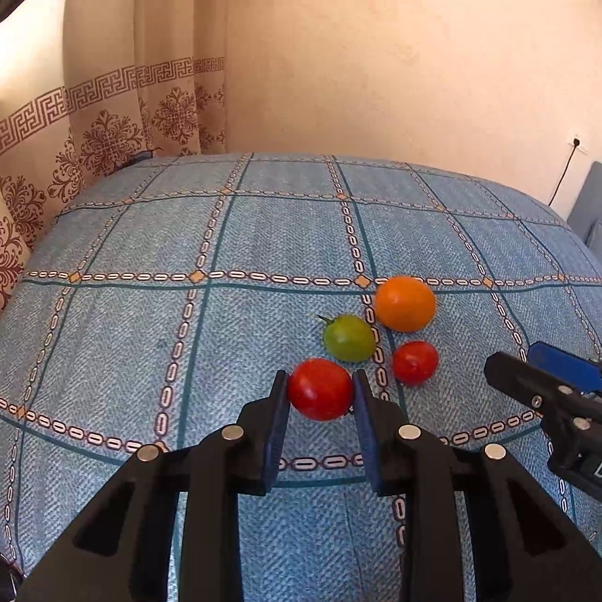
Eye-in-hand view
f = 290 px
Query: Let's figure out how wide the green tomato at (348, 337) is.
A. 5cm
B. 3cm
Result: B. 3cm
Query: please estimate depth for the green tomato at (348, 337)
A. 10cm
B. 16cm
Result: B. 16cm
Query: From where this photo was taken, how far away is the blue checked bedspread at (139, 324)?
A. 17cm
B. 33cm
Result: A. 17cm
